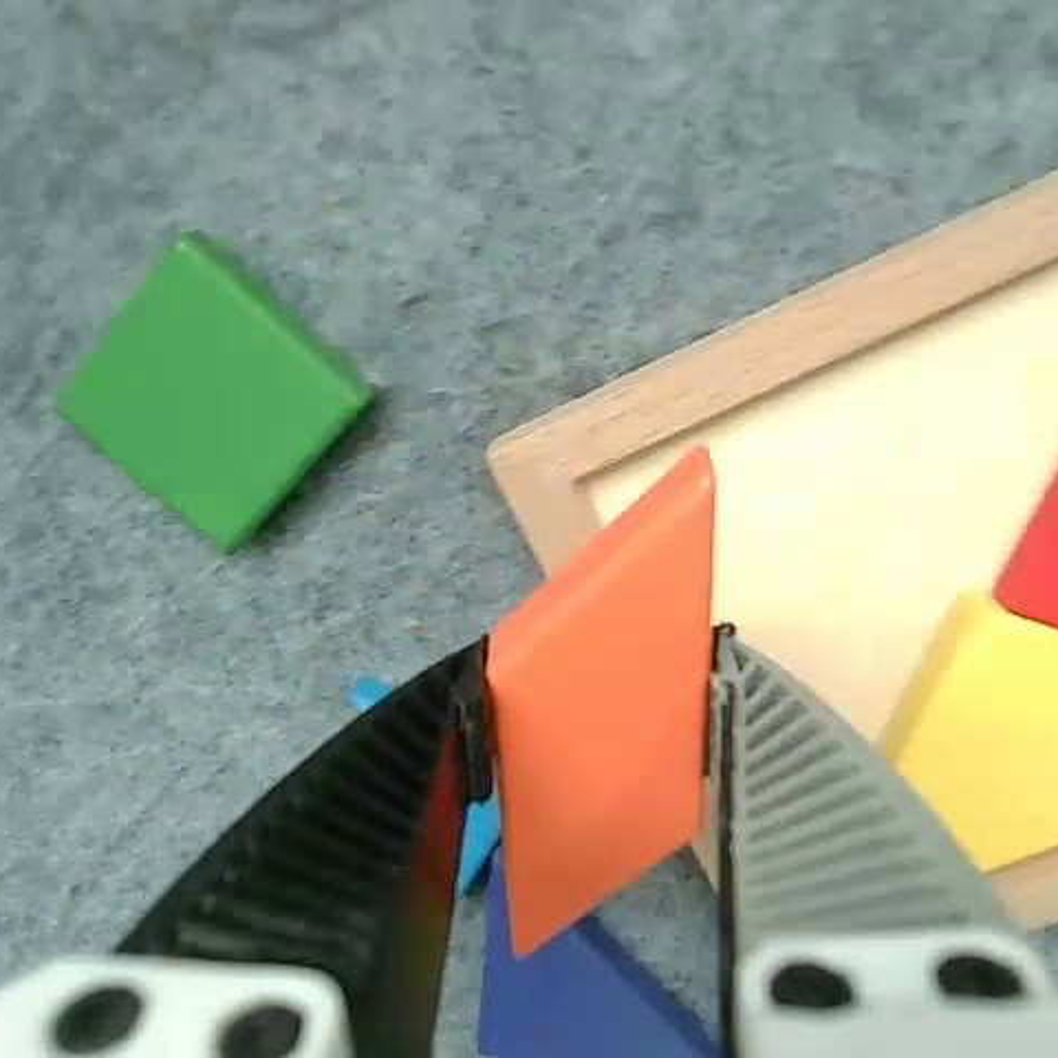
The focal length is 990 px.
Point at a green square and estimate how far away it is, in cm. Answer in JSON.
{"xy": [212, 391], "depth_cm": 14.9}
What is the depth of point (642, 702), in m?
0.132
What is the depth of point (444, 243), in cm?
15.1
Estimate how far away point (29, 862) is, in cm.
19.2
